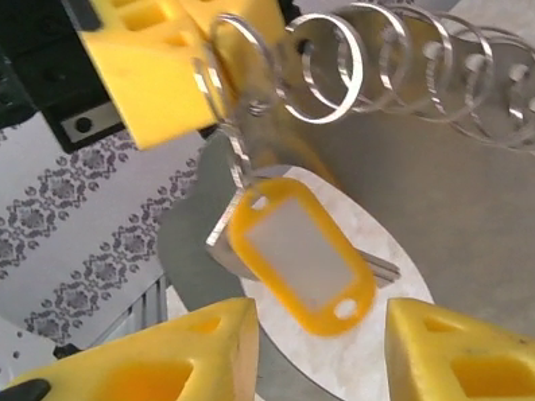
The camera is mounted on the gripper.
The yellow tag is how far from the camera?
Approx. 0.118 m
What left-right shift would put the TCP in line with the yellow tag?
0.009 m left
